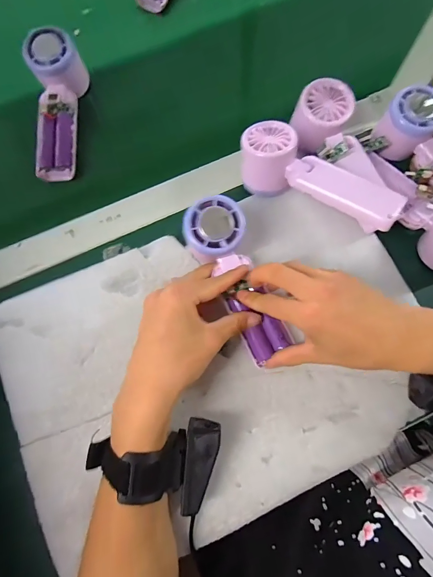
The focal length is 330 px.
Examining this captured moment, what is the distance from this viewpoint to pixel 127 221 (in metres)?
0.380

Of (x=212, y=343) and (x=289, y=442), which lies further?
(x=289, y=442)

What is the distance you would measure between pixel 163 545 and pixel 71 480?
0.333ft

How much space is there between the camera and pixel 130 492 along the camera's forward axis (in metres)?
0.236

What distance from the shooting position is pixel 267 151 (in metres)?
0.321

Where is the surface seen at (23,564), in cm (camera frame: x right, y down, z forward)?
(-18.5, 26.6, 31.8)

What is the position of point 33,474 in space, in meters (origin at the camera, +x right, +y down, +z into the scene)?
(-0.167, 0.170, 0.301)

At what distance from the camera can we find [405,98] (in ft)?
1.109

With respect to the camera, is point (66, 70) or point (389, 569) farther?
point (66, 70)

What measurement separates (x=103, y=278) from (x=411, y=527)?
1.068ft

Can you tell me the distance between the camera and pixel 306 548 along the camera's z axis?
0.782 ft

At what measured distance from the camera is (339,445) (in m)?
0.301

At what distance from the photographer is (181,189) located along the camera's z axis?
38.4 centimetres

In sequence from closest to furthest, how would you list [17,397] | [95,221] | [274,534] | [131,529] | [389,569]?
[389,569] → [131,529] → [274,534] → [17,397] → [95,221]

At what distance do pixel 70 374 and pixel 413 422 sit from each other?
12.93 inches

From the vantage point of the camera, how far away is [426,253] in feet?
1.112

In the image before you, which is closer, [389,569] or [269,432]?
[389,569]

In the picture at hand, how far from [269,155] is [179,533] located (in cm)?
35.2

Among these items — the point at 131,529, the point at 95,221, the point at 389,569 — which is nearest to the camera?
the point at 389,569

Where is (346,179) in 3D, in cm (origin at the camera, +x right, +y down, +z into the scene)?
(12.3, -10.3, 31.2)

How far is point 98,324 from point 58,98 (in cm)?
27.1

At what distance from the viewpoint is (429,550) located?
0.654 ft

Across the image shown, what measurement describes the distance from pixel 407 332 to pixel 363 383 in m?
0.094
